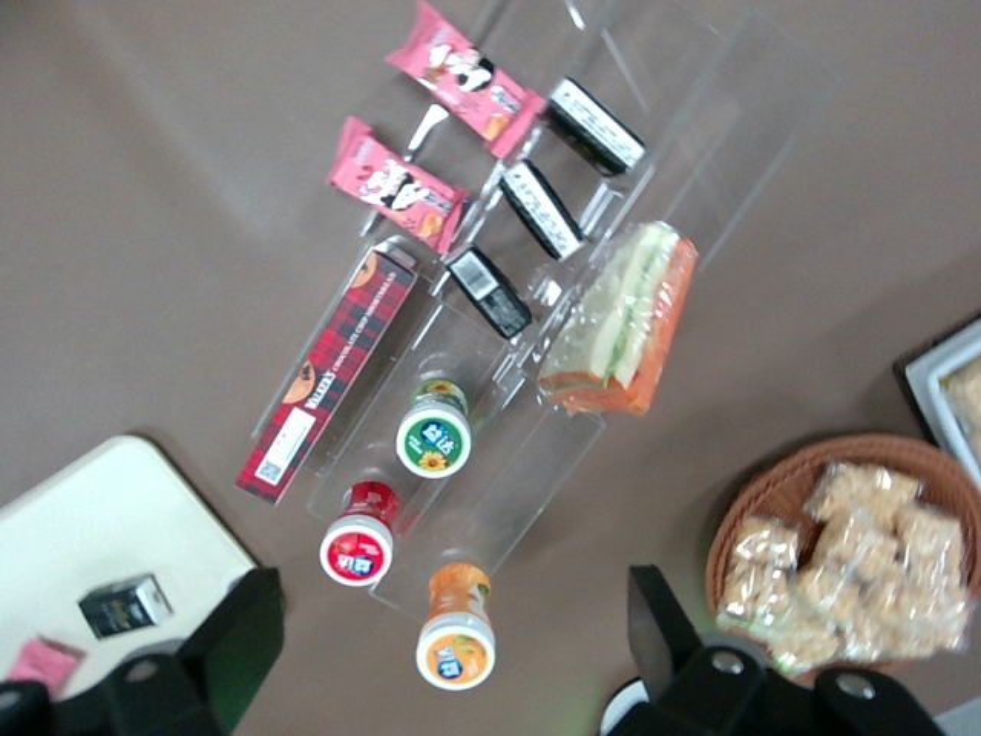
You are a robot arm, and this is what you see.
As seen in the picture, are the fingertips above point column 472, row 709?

Yes.

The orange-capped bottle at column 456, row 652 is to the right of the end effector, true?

No.

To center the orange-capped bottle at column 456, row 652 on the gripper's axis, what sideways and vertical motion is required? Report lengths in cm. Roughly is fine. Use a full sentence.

The sideways and vertical offset from the gripper's axis to the orange-capped bottle at column 456, row 652 is 2 cm left and 17 cm down.

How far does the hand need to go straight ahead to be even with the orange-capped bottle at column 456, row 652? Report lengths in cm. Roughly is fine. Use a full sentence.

Along the tool axis, the orange-capped bottle at column 456, row 652 sits beyond the tool tip by 23 cm.

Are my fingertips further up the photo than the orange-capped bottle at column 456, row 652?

Yes.

